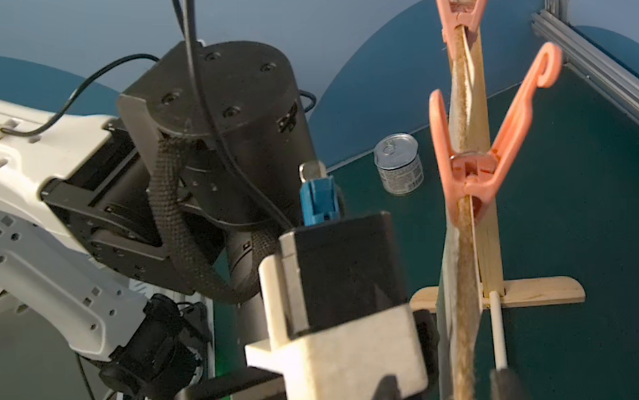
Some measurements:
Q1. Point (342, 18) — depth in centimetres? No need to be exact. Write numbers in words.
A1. Seventy-two centimetres

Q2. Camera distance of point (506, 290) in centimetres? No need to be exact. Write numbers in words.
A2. Fifty-eight centimetres

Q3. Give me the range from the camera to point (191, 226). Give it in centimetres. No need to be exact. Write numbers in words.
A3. Twenty-six centimetres

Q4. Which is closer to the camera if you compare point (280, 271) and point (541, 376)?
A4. Point (280, 271)

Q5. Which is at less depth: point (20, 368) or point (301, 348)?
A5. Point (301, 348)

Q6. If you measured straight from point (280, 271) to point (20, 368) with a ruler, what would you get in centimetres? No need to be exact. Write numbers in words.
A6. Eighty-three centimetres

